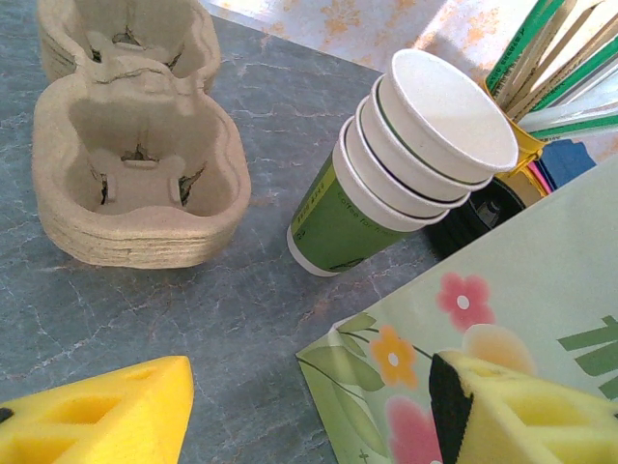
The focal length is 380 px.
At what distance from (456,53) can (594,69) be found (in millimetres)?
241

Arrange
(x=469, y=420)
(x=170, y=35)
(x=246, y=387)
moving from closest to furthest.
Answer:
(x=469, y=420)
(x=246, y=387)
(x=170, y=35)

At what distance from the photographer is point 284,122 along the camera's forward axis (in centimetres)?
38.8

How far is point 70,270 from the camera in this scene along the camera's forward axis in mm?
227

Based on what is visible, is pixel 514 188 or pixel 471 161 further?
pixel 514 188

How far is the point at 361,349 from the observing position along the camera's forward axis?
0.641ft

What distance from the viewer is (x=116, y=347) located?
0.715 ft

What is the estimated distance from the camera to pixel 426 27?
53.1 cm

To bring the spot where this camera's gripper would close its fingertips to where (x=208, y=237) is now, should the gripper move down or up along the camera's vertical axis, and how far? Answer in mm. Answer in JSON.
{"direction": "up", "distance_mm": 32}

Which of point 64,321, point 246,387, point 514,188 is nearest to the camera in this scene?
point 64,321

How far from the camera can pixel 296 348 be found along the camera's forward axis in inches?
10.60

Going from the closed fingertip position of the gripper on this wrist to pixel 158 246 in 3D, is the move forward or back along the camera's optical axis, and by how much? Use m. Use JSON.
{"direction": "forward", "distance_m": 0.095}

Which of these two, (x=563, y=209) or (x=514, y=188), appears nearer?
(x=563, y=209)

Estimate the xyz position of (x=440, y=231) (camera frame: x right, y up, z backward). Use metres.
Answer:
(0.136, 0.001, -0.378)

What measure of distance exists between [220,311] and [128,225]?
0.336 feet

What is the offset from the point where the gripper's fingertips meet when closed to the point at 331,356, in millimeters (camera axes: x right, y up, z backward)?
(15, -37, -128)

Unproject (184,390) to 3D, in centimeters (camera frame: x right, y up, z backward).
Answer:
(-2.9, -3.7, -9.0)

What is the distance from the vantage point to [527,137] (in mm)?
368

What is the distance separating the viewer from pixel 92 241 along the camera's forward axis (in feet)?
0.577

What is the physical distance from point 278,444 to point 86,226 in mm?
168

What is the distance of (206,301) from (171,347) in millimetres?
38

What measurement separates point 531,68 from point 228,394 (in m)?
0.432

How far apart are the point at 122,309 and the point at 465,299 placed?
19.3 cm

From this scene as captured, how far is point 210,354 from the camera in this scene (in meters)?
0.240

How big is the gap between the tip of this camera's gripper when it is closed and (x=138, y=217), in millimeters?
126

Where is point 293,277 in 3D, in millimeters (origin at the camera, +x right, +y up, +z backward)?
(-9, -35, -298)

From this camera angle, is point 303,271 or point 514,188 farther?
point 514,188
